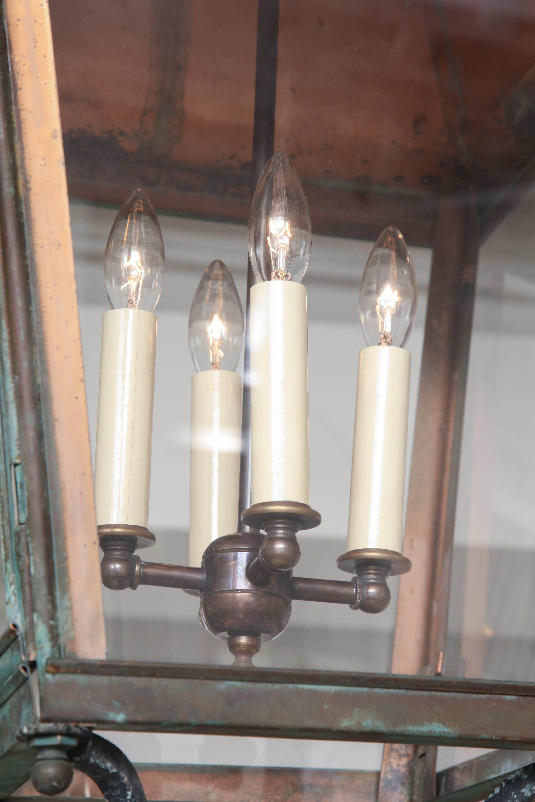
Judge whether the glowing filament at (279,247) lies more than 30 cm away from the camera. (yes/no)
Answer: yes
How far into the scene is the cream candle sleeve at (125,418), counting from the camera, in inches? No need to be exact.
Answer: 24 in or so.
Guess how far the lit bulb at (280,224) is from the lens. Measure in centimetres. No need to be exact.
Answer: About 61 cm from the camera.
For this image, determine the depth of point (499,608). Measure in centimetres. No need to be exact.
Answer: The camera is 70 cm from point (499,608).
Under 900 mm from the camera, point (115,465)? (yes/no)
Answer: yes
